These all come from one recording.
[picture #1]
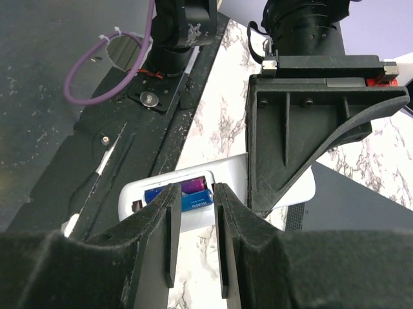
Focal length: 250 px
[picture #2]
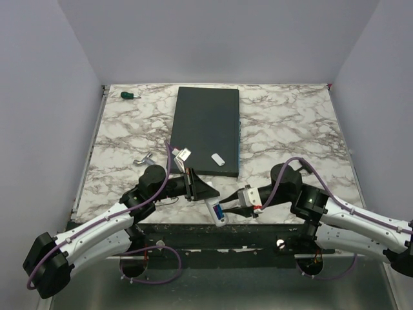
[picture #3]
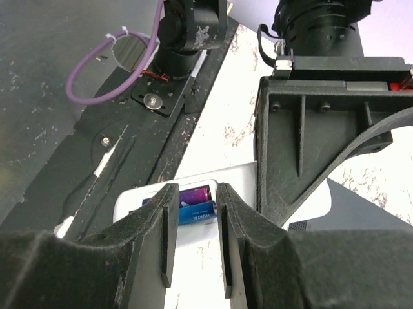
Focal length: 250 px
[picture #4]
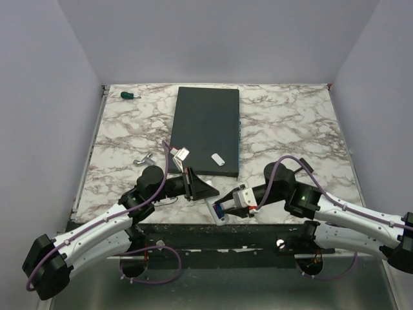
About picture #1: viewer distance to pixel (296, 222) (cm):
38.6
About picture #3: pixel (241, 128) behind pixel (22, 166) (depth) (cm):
15.7
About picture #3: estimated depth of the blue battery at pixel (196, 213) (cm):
15.3
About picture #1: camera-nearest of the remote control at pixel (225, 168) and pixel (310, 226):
remote control at pixel (225, 168)
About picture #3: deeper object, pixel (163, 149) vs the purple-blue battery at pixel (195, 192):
pixel (163, 149)
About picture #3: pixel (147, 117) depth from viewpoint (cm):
39.5
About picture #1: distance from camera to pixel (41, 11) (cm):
41.7
